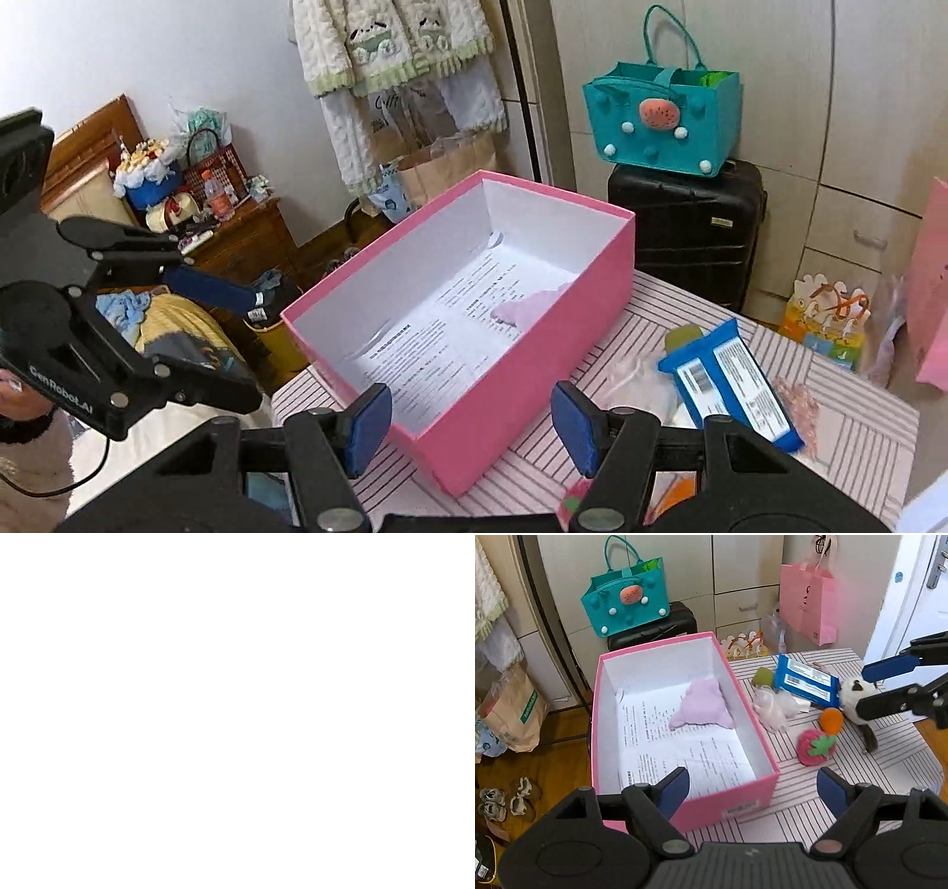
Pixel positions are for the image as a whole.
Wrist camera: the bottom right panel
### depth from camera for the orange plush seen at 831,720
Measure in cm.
Estimated at 42.2 cm.

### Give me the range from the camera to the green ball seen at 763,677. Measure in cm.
48.4 cm or so.

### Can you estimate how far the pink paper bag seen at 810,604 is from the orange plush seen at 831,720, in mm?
approx 630 mm

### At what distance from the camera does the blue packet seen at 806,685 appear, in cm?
Around 45.1 cm.

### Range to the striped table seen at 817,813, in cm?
Around 34.5 cm.

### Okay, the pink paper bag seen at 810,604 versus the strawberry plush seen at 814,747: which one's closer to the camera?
The strawberry plush is closer.

